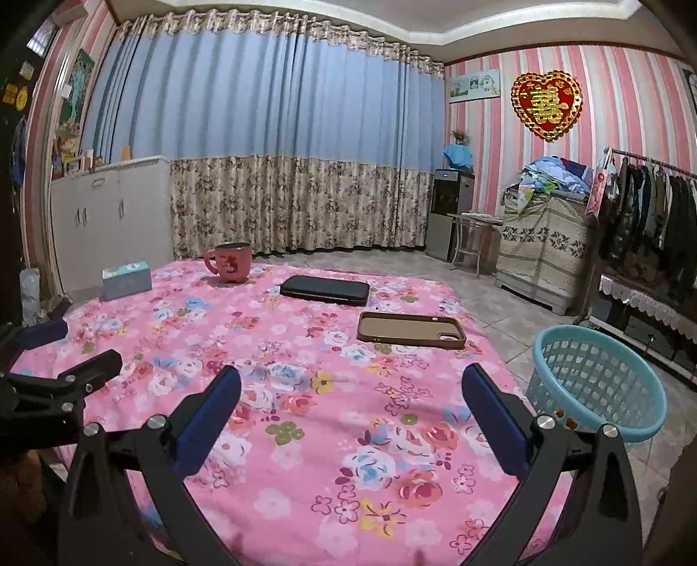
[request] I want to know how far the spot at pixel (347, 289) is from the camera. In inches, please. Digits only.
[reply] 18.8
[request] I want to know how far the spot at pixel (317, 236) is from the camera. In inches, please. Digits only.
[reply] 107.3
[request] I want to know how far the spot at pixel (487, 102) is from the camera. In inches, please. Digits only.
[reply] 88.8
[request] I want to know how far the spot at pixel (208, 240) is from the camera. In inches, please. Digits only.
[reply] 87.5
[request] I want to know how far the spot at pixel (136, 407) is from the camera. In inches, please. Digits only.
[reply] 6.9
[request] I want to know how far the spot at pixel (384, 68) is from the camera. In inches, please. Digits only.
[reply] 91.6
